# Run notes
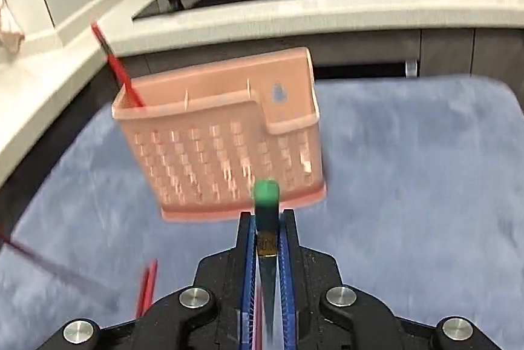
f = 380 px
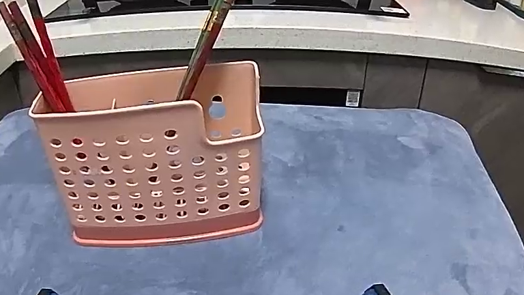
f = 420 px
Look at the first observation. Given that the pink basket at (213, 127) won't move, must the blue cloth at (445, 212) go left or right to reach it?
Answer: left
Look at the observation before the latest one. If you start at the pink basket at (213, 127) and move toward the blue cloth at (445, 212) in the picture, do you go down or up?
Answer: down
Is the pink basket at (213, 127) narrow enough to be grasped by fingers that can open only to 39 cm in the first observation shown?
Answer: yep
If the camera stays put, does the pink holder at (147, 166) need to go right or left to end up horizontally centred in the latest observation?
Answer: right
